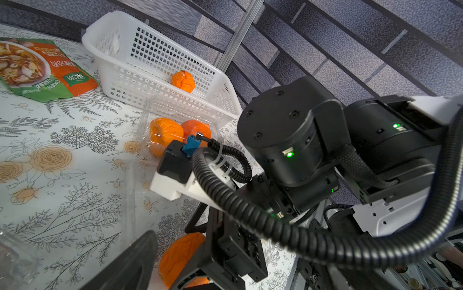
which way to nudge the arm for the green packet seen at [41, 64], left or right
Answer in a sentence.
Relative to the end effector, the green packet seen at [41, 64] falls on the left.
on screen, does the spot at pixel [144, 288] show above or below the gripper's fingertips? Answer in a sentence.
The spot at pixel [144, 288] appears below the gripper's fingertips in the picture.
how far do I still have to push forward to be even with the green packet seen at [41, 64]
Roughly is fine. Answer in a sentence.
The approach-axis offset between the TCP and the green packet seen at [41, 64] is 26 centimetres.
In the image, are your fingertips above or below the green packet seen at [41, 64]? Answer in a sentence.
The fingertips appear below the green packet seen at [41, 64] in the image.
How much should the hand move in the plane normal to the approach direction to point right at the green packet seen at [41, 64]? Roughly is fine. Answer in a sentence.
The gripper should go 35 centimetres to the left and 7 centimetres up.
